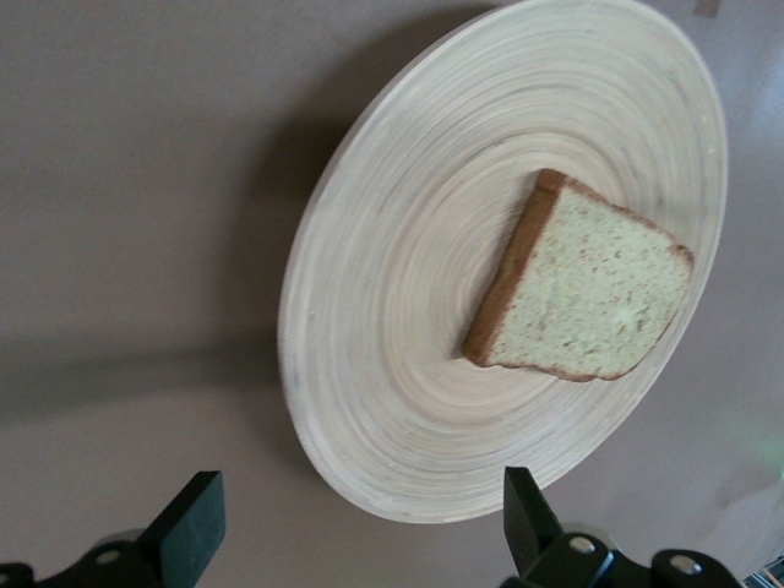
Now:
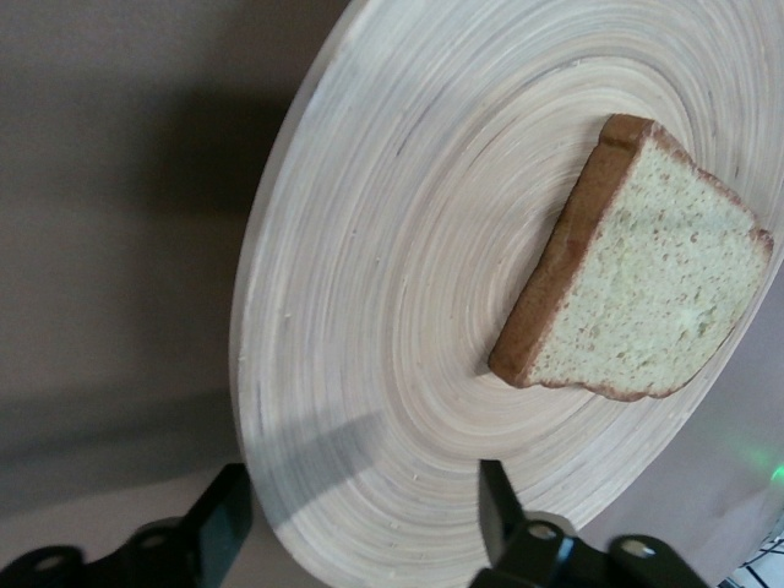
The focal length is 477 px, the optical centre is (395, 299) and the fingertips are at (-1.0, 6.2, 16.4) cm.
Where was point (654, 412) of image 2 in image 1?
[611, 393]
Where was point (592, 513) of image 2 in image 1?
[558, 474]
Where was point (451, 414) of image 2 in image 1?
[434, 387]
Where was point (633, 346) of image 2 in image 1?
[578, 337]
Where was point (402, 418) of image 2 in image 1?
[395, 387]
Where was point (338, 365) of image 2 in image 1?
[346, 346]
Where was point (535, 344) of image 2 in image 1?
[492, 335]
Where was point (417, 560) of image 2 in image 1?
[409, 493]
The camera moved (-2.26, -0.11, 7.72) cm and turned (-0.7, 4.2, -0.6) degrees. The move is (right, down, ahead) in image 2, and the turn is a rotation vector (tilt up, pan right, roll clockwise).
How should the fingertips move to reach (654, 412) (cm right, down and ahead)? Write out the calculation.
Same point in image 1: (611, 393)
Lens distortion: small
With the camera's turn undone = (611, 393) rotated by (0.7, -4.2, 0.6) degrees = (569, 386)
Disparity in x = 569 - 654 = -85 px
Pixels from centre = 569 - 395 = 174 px
Depth = (focal length × move right - pixels from centre × move ahead) / disparity = (477 × (-2.26) - 174 × 7.72) / (-85) = (-1078.02 - 1343.28) / (-85) = -2421.3 / (-85) = 28.5 cm
Right of the camera ≈ 15.7 cm
Down from the camera ≈ 6.8 cm
Offset = (right, down, depth) - fingertips = (15.7, 6.8, 28.5) - (-1.0, 6.2, 16.4) = (16.7, 0.6, 12.1) cm
Between the fingers? no
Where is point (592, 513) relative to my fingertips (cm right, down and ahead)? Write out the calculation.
Same point in image 1: (558, 474)
Lens distortion: small
With the camera's turn undone = (558, 474) rotated by (0.7, -4.2, 0.6) degrees = (517, 465)
Disparity in x = 517 - 592 = -75 px
Pixels from centre = 517 - 395 = 122 px
Depth = (focal length × move right - pixels from centre × move ahead) / disparity = (477 × (-2.26) - 122 × 7.72) / (-75) = (-1078.02 - 941.84) / (-75) = -2019.86 / (-75) = 26.9 cm
Right of the camera ≈ 11.2 cm
Down from the camera ≈ 12.3 cm
Offset = (right, down, depth) - fingertips = (11.2, 12.3, 26.9) - (-1.0, 6.2, 16.4) = (12.2, 6.1, 10.5) cm
Between the fingers? no
